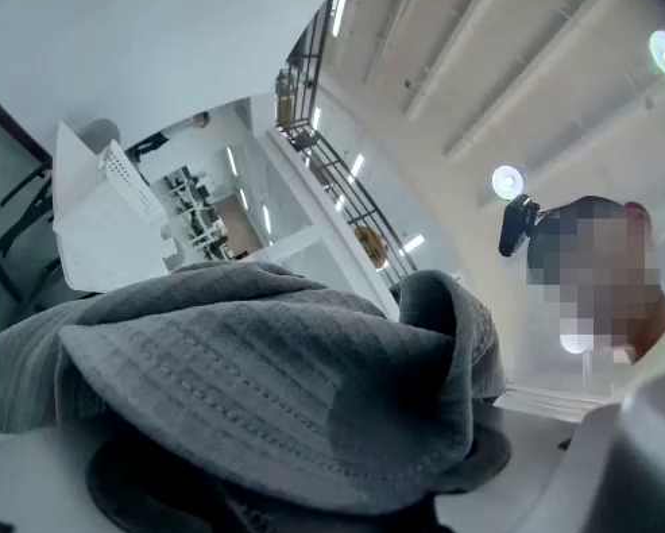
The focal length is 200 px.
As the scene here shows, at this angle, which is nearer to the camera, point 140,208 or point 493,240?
point 140,208

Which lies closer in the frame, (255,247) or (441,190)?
(441,190)

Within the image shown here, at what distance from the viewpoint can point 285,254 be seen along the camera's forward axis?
10.269ft

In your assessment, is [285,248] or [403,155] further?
[403,155]

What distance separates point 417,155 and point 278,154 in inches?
135.11

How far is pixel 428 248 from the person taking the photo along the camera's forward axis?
592.5cm

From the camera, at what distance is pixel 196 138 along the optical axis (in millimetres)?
3939

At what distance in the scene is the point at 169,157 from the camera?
3766 millimetres

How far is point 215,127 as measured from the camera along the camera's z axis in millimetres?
4064

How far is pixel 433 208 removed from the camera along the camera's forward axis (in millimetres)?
4700

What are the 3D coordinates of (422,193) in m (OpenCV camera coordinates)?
(2.187, -1.782, 4.739)

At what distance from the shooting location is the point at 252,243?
7.031m

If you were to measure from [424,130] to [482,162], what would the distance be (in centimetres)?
165.6

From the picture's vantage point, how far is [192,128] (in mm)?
3661

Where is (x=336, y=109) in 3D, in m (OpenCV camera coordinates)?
(0.248, -5.606, 6.515)

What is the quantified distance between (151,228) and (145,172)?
5130 mm

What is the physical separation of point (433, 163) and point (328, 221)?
11.511ft
